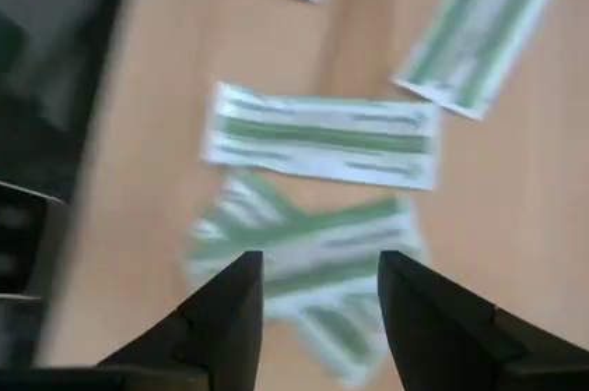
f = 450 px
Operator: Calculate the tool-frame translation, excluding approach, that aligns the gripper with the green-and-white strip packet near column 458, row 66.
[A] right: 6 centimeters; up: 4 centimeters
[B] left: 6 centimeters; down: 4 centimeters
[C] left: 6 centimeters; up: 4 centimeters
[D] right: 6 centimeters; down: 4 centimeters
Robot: [A]
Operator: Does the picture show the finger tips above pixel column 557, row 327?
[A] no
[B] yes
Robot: [B]
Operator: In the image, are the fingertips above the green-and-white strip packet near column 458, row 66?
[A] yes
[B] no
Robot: [B]
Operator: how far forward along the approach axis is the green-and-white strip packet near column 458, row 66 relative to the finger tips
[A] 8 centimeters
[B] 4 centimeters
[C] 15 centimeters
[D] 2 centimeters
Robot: [A]
